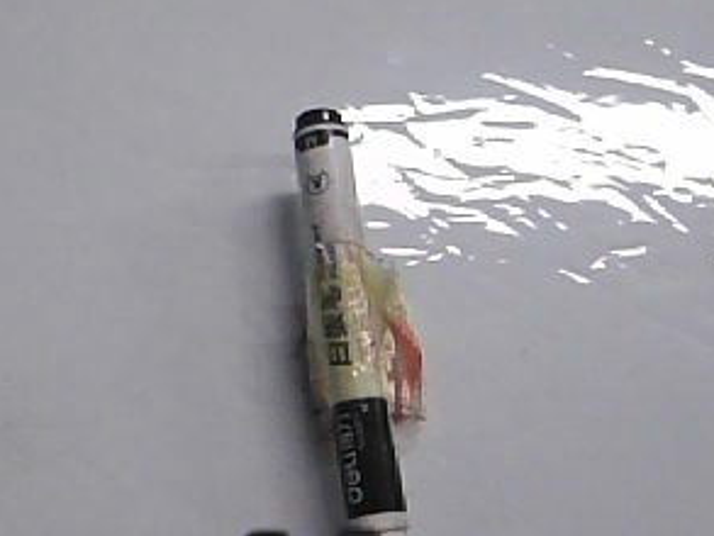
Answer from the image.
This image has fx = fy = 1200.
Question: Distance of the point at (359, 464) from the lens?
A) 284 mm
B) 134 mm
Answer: A

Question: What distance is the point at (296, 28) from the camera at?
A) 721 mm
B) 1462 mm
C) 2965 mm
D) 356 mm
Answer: D

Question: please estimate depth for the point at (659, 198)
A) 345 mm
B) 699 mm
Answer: A

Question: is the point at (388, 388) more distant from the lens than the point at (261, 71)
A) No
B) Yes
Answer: A

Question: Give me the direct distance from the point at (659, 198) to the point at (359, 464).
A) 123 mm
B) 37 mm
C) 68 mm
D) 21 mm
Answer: A

